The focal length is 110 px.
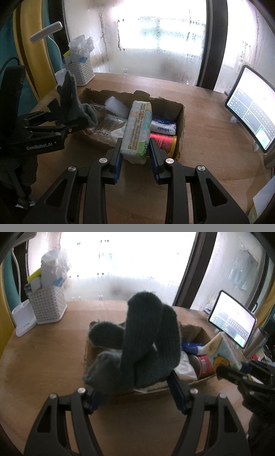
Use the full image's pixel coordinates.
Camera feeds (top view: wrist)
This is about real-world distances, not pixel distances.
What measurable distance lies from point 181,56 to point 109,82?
0.317m

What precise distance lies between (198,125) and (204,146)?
0.206ft

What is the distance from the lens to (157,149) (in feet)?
0.298

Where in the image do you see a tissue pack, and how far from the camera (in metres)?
(137, 130), 0.098 metres

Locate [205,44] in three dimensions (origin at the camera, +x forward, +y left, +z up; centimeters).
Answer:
(27.7, -26.6, 26.3)

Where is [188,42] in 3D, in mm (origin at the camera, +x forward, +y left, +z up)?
(312, -202, 275)

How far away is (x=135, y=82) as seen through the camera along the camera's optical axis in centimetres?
39.9

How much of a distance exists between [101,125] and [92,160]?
82mm

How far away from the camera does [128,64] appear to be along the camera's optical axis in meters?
0.474

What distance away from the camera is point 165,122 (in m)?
0.189

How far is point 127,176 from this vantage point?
0.574 ft

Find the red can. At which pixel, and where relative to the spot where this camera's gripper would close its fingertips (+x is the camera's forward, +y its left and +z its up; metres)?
[163, 143], offset (0.029, -0.041, -0.011)

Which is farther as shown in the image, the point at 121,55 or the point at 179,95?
the point at 121,55

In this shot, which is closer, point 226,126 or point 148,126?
point 148,126

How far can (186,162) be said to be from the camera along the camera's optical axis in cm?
18.2

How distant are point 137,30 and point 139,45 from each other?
2.82 inches

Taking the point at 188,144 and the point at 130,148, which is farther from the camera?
the point at 188,144

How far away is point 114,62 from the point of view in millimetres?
486

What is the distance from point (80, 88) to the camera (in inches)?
15.65
